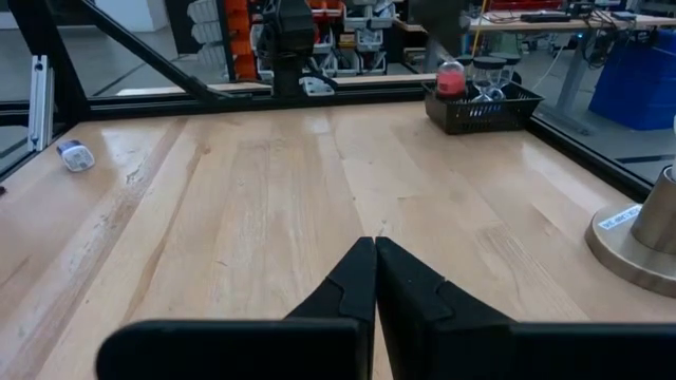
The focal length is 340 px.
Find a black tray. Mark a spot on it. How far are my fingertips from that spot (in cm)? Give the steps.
Where the fingertips would meet: at (372, 249), depth: about 10.9 cm
Black tray: at (461, 116), depth: about 49.9 cm
Forward = object depth - fingertip depth = 49.9 - 10.9 = 39.0 cm
Right of the fingertips: about 16.8 cm
Down from the fingertips: about -12.9 cm
Total distance = sqrt(forward^2 + right^2 + down^2) = sqrt(39.0^2 + 16.8^2 + (-12.9)^2) = 44.4 cm
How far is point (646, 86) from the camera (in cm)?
244.6
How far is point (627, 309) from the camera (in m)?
0.25
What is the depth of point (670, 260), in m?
0.27
